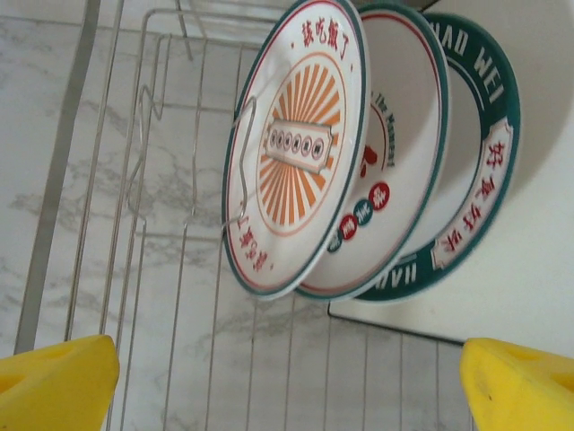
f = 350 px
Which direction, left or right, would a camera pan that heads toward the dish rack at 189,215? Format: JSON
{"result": "left"}
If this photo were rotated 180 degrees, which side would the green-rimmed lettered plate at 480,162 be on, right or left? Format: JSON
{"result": "left"}
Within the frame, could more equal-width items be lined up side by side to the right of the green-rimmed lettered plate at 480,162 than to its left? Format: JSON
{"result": "no"}
